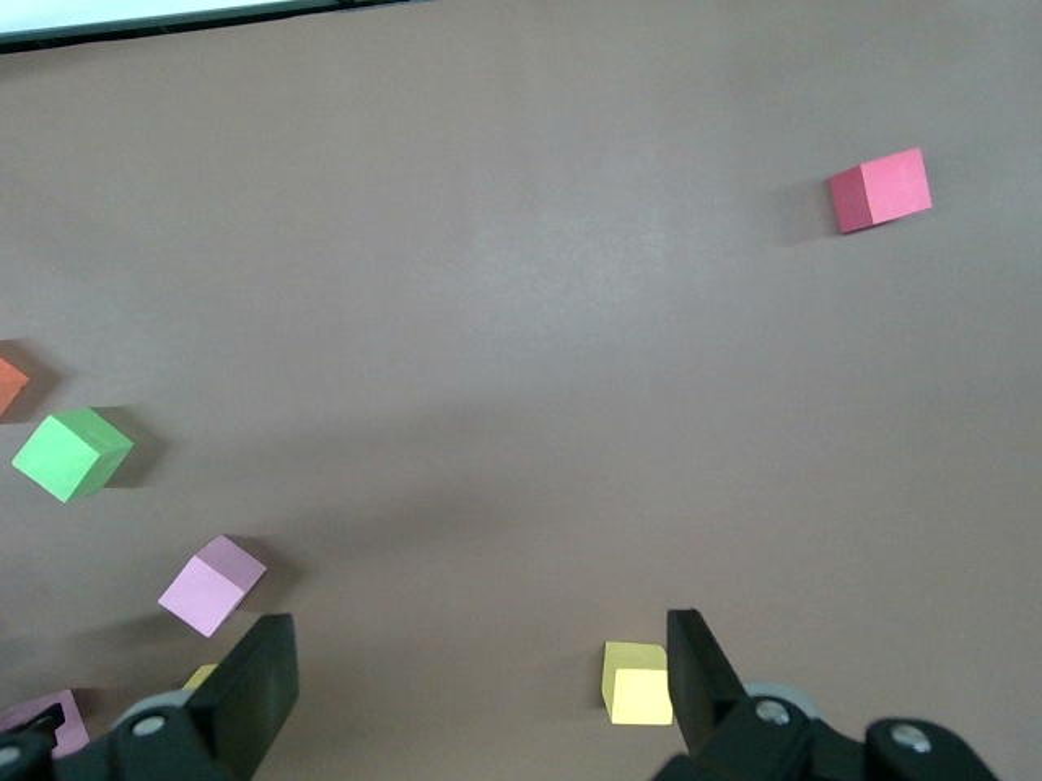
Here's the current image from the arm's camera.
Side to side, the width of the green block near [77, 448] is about 3.1 inches.
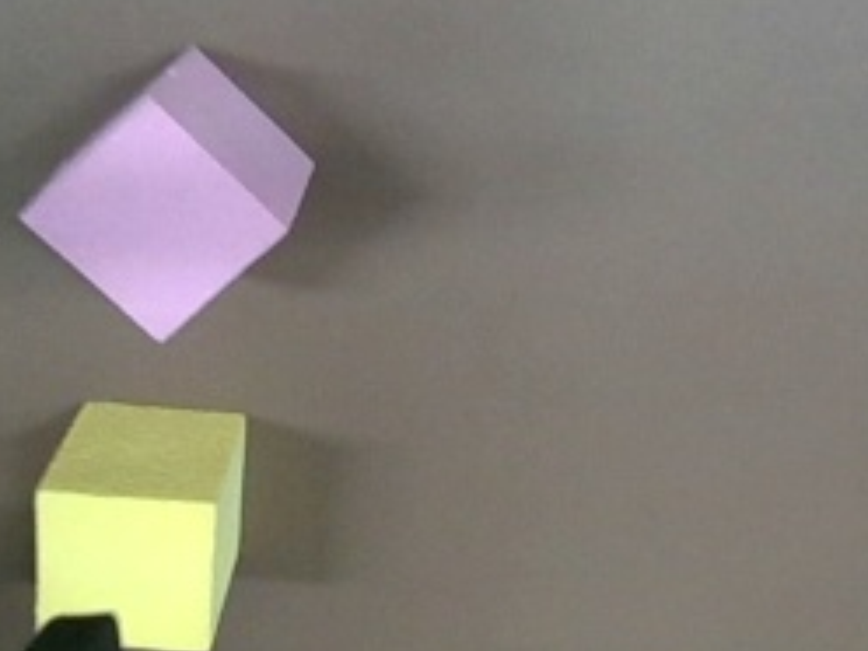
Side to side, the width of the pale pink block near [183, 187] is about 3.2 inches.
